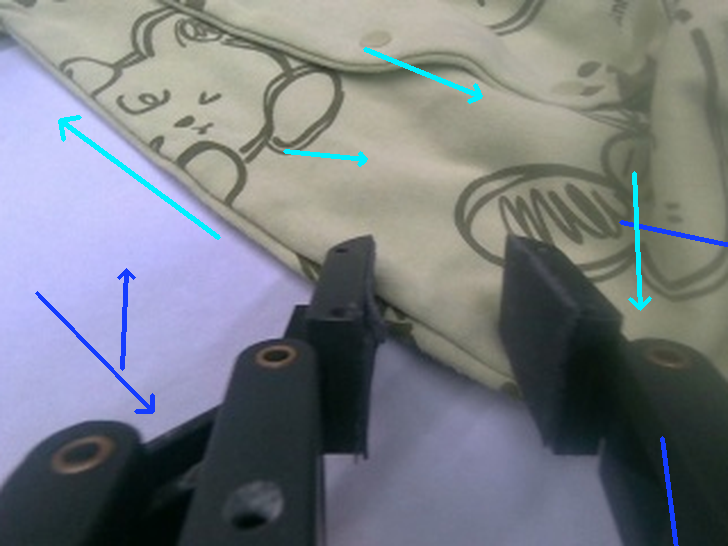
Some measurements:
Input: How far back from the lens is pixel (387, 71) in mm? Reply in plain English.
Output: Looking through the camera, pixel (387, 71) is about 126 mm away.
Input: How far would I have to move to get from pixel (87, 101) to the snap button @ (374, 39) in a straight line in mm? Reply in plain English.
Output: The segment joining pixel (87, 101) and the snap button @ (374, 39) has a length of 81 mm.
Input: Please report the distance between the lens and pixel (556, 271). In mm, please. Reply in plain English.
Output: Pixel (556, 271) is at a depth of 79 mm.
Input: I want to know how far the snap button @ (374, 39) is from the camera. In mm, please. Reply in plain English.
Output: The depth at the snap button @ (374, 39) is 132 mm.
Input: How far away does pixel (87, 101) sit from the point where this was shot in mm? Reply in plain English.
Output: Pixel (87, 101) is at a depth of 140 mm.
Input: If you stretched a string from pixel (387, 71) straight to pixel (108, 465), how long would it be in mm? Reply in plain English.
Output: The real-world distance between pixel (387, 71) and pixel (108, 465) is approximately 106 mm.
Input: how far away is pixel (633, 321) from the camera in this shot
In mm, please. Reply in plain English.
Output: Measured from the camera, pixel (633, 321) is 91 mm away.
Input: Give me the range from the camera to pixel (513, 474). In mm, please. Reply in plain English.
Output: Pixel (513, 474) is at a depth of 91 mm.
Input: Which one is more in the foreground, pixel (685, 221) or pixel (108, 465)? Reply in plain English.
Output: Of pixel (685, 221) and pixel (108, 465), the one in front from the camera's view is pixel (108, 465).
